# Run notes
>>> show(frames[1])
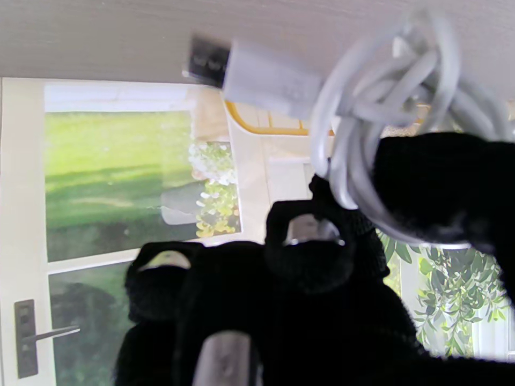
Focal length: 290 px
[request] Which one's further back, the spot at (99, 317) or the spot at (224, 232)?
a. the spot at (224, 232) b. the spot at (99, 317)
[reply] a. the spot at (224, 232)
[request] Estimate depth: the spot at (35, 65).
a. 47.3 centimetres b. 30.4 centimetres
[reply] b. 30.4 centimetres
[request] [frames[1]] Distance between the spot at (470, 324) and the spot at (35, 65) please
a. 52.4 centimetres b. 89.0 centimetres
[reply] b. 89.0 centimetres
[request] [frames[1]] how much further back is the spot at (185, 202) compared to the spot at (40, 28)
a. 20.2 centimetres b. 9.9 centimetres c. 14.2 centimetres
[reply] c. 14.2 centimetres
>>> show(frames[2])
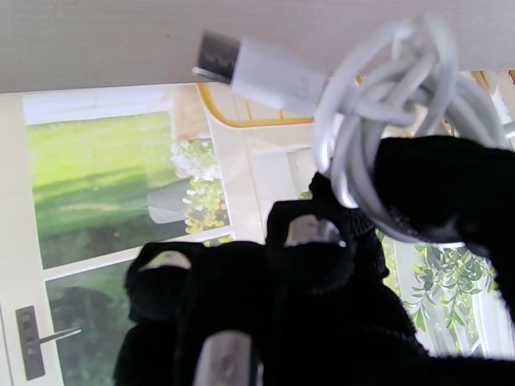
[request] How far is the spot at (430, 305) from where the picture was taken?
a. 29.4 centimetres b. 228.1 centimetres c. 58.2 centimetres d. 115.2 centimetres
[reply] c. 58.2 centimetres
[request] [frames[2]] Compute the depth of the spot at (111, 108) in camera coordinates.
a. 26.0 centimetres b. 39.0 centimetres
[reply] b. 39.0 centimetres
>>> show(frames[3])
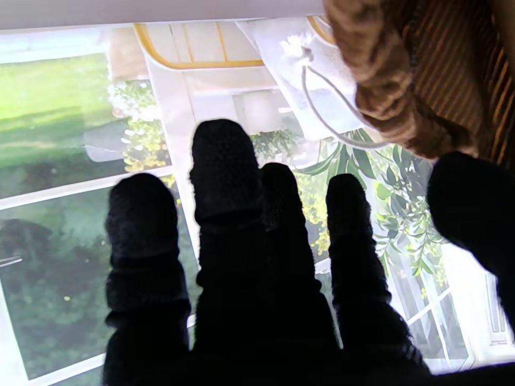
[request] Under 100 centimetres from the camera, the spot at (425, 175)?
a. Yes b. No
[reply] a. Yes
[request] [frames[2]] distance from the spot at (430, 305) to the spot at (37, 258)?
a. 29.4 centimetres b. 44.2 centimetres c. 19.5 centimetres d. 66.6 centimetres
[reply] d. 66.6 centimetres
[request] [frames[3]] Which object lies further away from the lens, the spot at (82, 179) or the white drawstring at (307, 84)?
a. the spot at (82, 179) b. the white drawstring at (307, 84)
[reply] b. the white drawstring at (307, 84)
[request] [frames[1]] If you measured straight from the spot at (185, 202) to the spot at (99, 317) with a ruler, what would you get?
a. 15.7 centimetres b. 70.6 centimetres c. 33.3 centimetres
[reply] a. 15.7 centimetres
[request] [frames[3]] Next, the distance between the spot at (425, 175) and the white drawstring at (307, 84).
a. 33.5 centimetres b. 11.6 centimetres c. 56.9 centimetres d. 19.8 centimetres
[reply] a. 33.5 centimetres
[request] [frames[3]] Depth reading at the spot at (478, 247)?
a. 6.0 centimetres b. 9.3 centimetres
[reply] a. 6.0 centimetres
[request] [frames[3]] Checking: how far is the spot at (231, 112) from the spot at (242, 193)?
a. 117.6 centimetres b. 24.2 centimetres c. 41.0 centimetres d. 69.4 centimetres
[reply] c. 41.0 centimetres
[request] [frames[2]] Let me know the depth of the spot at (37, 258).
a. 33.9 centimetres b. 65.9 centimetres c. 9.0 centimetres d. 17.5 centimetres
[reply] a. 33.9 centimetres
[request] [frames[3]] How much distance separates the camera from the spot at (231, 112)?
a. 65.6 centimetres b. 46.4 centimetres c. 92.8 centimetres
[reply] b. 46.4 centimetres
